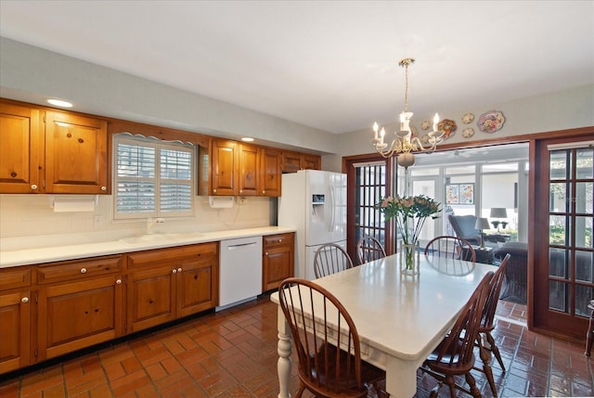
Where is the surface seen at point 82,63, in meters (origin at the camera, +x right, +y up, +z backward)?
(-1.72, 1.09, -2.23)

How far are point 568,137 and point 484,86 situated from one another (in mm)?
999

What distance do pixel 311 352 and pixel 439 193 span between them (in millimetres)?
5933

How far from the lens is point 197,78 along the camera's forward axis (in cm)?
253

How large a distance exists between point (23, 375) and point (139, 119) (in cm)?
224

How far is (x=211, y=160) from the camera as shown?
3344 millimetres

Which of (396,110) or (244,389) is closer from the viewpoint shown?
(244,389)

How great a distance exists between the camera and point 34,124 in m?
2.22

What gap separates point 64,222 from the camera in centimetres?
262

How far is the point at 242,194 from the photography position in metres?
3.66

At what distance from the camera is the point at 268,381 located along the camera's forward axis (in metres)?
2.04

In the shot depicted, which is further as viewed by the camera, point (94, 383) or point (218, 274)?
point (218, 274)

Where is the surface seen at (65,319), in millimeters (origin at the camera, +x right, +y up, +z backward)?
(-1840, -959, -2213)

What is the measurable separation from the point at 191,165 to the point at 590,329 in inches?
170

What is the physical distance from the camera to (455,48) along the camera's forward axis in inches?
78.2

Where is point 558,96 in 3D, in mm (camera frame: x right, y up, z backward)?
(2573, 1014, -2742)

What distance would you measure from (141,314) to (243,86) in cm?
237

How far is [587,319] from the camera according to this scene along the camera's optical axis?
8.82ft

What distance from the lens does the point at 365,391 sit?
1.34 metres

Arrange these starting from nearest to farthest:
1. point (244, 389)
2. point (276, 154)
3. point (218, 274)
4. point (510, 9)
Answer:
point (510, 9), point (244, 389), point (218, 274), point (276, 154)

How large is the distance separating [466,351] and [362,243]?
1496 millimetres

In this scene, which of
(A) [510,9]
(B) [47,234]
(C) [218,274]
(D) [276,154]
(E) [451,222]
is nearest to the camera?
(A) [510,9]

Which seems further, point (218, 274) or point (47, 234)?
point (218, 274)
